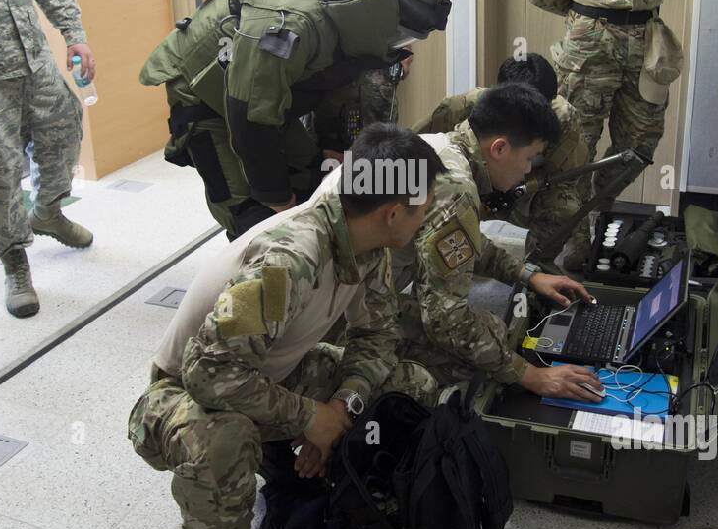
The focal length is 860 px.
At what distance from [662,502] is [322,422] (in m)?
0.80

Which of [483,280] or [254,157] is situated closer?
[254,157]

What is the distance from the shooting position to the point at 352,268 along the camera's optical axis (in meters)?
1.74

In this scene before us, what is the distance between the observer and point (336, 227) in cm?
170

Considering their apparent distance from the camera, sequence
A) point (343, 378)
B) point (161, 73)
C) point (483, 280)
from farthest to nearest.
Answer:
point (483, 280) → point (161, 73) → point (343, 378)

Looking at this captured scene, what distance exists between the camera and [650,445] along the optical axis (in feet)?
6.05

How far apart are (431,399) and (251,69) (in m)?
1.04

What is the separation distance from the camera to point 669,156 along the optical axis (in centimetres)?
371

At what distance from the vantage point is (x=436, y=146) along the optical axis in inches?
86.7

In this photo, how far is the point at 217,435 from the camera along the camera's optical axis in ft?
5.37

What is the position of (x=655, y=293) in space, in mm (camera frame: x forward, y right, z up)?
(2328, 802, -77)

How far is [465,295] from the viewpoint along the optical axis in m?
2.01

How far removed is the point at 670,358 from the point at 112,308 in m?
1.94

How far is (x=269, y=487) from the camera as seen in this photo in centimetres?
205

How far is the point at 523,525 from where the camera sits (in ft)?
6.60

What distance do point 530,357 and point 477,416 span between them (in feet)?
1.66

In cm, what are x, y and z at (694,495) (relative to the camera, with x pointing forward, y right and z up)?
(207, 80, -55)

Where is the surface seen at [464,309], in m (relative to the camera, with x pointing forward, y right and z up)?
(1.97, 0.24, -0.10)

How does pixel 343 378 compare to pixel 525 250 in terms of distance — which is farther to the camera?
pixel 525 250

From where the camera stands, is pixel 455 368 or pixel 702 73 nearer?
pixel 455 368

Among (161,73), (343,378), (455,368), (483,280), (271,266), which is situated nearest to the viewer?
(271,266)

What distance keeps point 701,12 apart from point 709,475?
1913 mm

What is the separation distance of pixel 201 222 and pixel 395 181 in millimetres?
2383
